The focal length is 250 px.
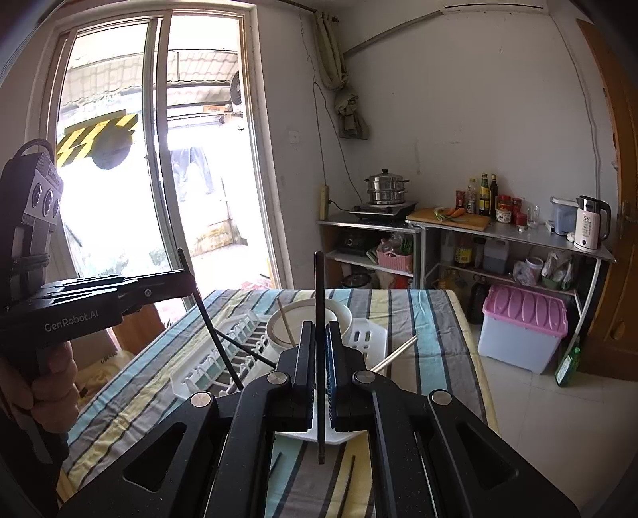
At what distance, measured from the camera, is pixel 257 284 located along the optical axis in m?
2.404

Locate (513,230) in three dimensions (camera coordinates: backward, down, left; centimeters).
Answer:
(-93.1, -18.4, -98.4)

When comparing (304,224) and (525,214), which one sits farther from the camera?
(304,224)

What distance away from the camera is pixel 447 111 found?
117.7cm

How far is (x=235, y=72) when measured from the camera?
2186 millimetres

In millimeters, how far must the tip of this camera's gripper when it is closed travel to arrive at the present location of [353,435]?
234

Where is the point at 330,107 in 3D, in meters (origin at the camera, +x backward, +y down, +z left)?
(-1.506, -1.161, -0.095)

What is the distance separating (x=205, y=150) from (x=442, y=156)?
2752mm

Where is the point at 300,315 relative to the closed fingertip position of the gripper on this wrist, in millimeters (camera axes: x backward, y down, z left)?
(-338, 57, 34)

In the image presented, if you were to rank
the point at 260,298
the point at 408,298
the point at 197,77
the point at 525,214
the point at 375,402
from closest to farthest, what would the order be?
the point at 375,402 → the point at 408,298 → the point at 260,298 → the point at 525,214 → the point at 197,77

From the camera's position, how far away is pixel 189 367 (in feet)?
1.384

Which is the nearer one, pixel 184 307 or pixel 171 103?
pixel 184 307

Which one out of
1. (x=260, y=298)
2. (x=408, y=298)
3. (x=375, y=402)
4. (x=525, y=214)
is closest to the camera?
(x=375, y=402)

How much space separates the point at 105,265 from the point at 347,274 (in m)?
1.662

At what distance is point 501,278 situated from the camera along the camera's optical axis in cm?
116.1

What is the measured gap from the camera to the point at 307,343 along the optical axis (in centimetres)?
9.9

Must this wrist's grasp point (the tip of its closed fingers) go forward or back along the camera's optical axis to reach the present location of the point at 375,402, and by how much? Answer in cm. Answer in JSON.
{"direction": "back", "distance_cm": 6.3}

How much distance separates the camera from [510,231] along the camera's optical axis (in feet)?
3.025

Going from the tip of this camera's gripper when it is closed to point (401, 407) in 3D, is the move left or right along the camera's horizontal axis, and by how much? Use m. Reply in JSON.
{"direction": "right", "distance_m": 0.024}

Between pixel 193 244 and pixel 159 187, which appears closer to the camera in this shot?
pixel 159 187

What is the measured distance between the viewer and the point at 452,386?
32.0cm

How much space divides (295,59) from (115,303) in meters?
1.805

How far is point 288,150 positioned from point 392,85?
3.026 ft

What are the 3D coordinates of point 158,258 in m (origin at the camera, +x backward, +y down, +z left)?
(-1.155, -0.052, 0.875)

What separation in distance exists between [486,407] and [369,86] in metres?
1.971

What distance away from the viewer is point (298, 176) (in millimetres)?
1493

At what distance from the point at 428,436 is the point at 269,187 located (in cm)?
154.4
